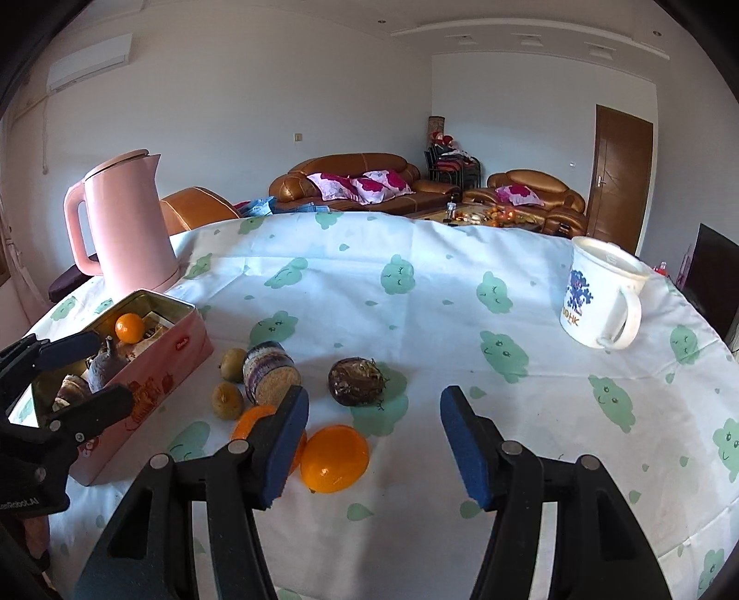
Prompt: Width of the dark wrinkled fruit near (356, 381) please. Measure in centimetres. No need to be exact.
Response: 4 cm

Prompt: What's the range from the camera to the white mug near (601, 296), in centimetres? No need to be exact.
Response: 21 cm

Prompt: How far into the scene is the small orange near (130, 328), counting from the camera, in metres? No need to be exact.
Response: 0.23 m

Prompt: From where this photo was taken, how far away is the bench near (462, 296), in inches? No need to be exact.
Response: 13 in

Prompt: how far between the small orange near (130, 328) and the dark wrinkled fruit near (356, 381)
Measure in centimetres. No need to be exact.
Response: 27 cm

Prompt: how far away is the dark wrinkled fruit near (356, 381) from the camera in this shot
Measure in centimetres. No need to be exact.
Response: 19 cm

